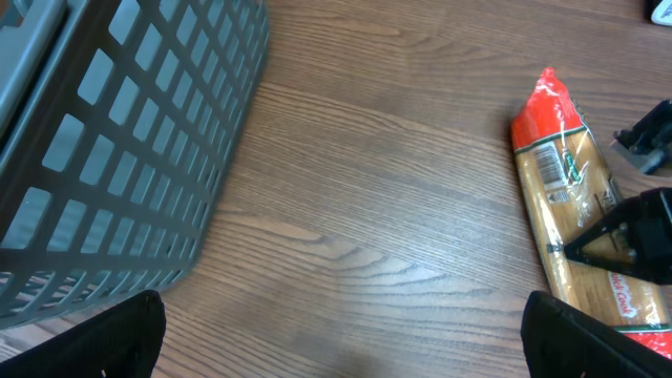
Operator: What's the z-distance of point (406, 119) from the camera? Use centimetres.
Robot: 40.2
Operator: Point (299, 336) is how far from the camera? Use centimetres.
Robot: 34.3
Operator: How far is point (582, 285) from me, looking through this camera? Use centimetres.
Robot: 31.3
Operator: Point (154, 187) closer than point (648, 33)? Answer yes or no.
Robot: Yes
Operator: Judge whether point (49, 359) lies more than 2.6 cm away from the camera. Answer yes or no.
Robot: Yes
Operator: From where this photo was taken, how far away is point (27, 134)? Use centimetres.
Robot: 12.9
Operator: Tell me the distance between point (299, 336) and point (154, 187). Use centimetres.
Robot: 20.3
